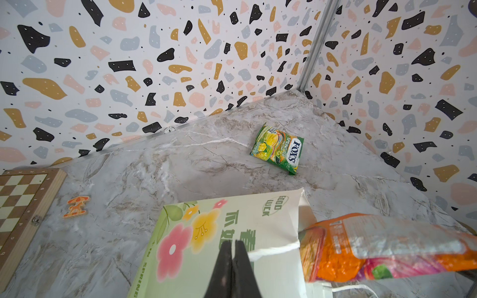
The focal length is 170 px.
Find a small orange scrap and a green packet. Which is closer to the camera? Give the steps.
Small orange scrap: pixel (78, 201), depth ~ 40.5 cm
Green packet: pixel (277, 147), depth ~ 50.5 cm
Compare the depths: 40.5 < 50.5
Closer: small orange scrap
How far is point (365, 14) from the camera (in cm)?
51.7
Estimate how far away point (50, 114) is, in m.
0.402
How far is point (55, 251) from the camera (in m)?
0.349
